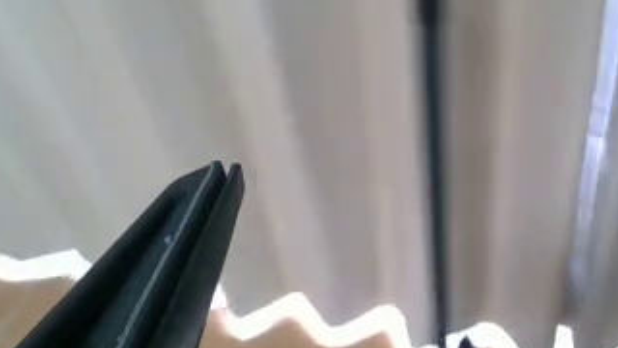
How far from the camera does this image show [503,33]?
0.66 metres

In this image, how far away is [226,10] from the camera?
0.77m

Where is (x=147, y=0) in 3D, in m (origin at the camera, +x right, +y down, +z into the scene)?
(-0.186, -0.205, 0.805)

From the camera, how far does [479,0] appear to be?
645 mm

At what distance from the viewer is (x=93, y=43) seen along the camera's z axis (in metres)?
0.88

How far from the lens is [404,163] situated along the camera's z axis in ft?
2.71

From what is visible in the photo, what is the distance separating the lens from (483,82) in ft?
2.33

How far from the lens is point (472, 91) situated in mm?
723

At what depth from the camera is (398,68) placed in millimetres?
721

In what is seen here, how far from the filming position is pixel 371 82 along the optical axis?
0.74 meters
